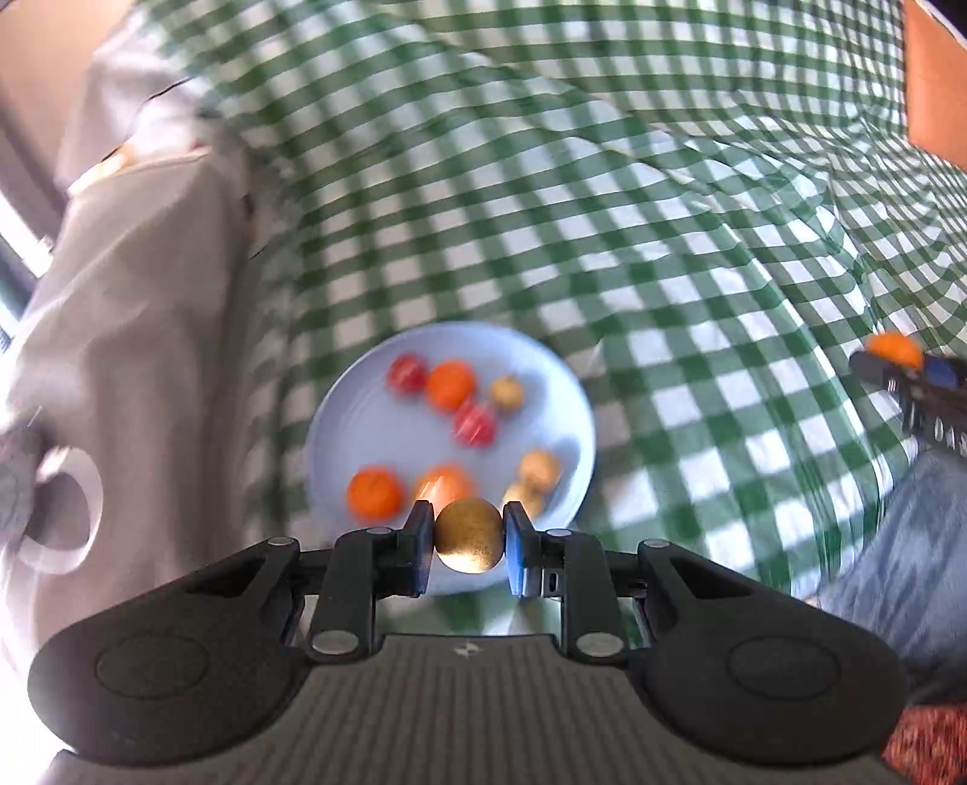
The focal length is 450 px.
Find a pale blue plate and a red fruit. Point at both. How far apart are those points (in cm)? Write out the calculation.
Pale blue plate: at (361, 423), depth ≈ 32.4 cm
Red fruit: at (408, 372), depth ≈ 32.5 cm
Gap in the image plane ≈ 5.1 cm
Depth gap = 32.5 - 32.4 = 0.1 cm
Straight-line distance = √(gap in the image plane² + depth gap²) = √(5.1² + 0.1²) = 5.1 cm
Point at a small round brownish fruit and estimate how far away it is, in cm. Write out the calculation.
Position in the image: (468, 529)
Edges: (468, 498), (468, 572)
Apparent span = 572 - 498 = 74 px
True span ≈ 2.3 cm
Distance from the camera = focal length · true span / apparent span = 450 · 2.3 / 74 = 14.0 cm
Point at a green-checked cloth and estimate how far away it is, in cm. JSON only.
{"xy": [696, 197], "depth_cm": 42.7}
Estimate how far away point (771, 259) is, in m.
0.381
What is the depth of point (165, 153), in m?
0.356
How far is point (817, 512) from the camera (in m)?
0.255
